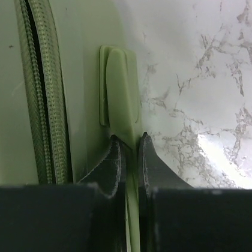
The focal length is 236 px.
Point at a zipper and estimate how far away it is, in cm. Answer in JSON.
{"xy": [45, 84], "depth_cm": 10.3}
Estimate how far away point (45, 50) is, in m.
0.103
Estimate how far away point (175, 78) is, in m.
0.192
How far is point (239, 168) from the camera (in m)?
0.184
